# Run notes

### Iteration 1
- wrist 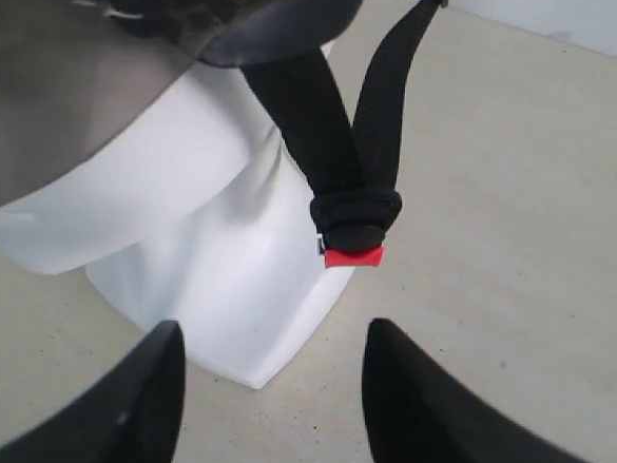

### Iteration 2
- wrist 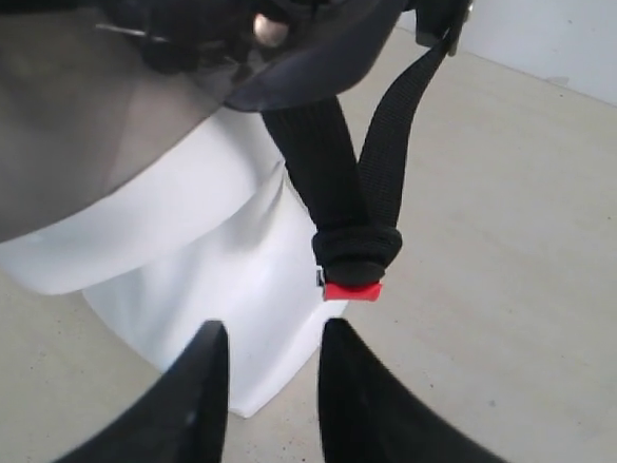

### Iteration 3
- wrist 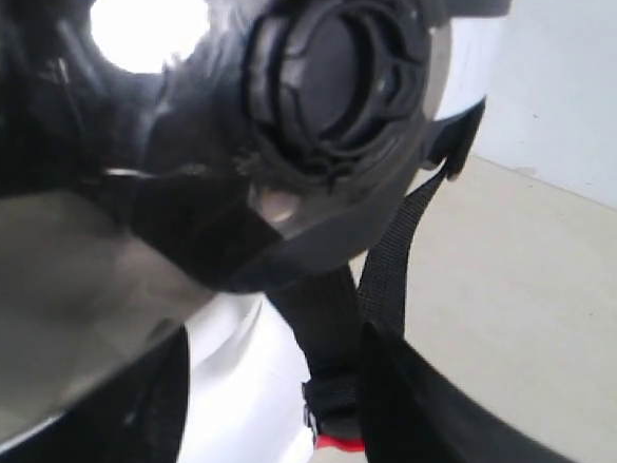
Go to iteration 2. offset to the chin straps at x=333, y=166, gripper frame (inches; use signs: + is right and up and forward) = [1, 1, 2]
